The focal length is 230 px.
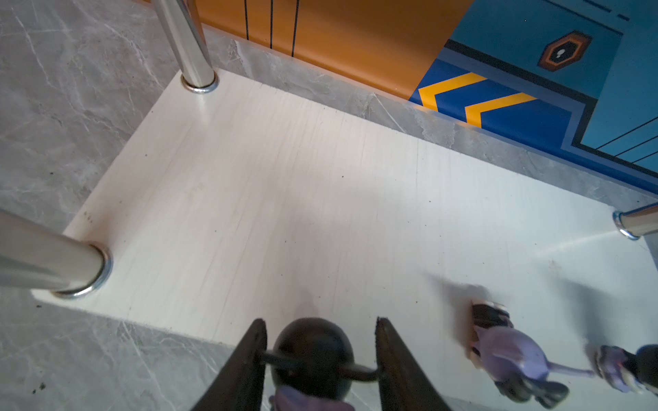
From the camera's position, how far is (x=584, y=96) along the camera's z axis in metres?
0.324

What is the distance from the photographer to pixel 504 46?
296mm

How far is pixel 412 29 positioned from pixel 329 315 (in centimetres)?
33.8

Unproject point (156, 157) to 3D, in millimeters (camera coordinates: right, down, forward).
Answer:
(-122, -29, 172)

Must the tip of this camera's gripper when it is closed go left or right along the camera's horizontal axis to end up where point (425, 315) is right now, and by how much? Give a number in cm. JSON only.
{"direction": "right", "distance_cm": 7.7}

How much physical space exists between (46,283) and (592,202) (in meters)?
0.454

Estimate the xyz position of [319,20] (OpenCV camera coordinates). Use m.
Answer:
(-0.002, -0.231, 0.320)

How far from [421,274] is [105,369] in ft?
0.802

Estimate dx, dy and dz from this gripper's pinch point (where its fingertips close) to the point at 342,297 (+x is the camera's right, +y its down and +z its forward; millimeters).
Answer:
(16, 14, 66)

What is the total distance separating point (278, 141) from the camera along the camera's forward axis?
0.199 metres

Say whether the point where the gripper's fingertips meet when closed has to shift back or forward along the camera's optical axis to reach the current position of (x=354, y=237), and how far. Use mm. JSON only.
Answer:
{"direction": "forward", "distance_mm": 85}

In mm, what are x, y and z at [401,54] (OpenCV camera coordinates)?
(115, -194, 332)

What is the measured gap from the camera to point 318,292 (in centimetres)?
15.8

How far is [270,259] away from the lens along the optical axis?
0.161m

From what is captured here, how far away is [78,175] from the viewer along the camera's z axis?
21.6cm

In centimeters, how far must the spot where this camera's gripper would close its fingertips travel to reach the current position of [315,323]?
0.5

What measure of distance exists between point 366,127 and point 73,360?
29.1 centimetres

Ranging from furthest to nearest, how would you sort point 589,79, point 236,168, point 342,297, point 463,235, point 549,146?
point 549,146 → point 589,79 → point 463,235 → point 236,168 → point 342,297

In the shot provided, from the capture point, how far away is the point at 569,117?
35.3 centimetres

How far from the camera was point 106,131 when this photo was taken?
23.8 cm

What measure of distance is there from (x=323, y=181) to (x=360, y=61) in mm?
251

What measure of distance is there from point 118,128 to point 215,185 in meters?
0.163

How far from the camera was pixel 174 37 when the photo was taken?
16.6cm

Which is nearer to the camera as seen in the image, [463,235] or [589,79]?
[463,235]

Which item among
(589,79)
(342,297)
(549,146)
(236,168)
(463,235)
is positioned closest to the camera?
(342,297)

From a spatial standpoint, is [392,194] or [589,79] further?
[589,79]

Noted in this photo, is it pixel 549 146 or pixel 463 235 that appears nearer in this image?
pixel 463 235
